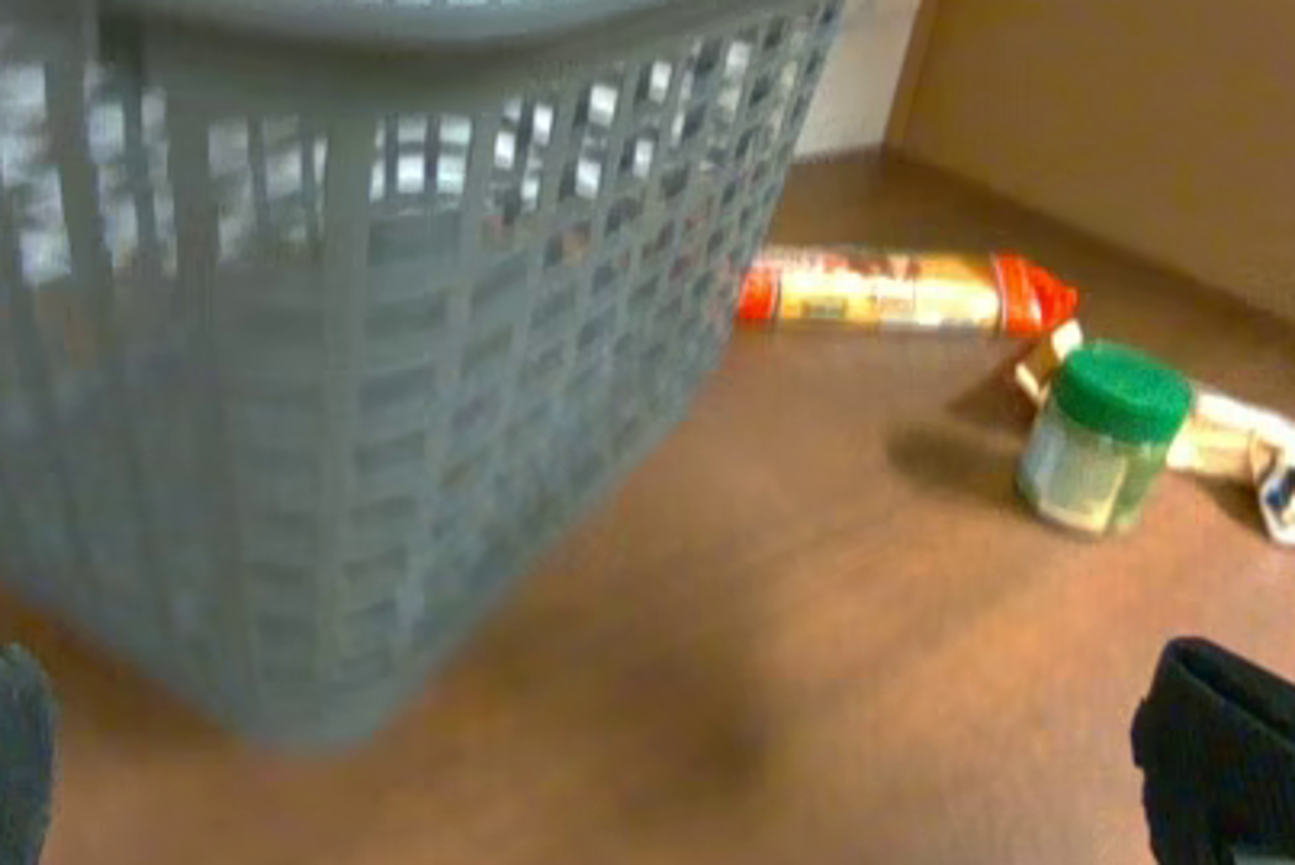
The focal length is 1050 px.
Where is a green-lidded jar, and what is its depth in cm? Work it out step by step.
Position in the image: (1113, 416)
Opposite edges: (1062, 522), (1140, 356)
Span in pixels = sqrt((1140 - 1062)^2 + (522 - 356)^2) = 183 px
Actual span: about 9.8 cm
Distance = focal length * actual span / span in pixels = 1050 * 9.8 / 183 = 56.2 cm
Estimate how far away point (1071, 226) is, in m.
1.00
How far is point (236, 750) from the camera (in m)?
0.37
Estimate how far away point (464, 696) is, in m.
0.40
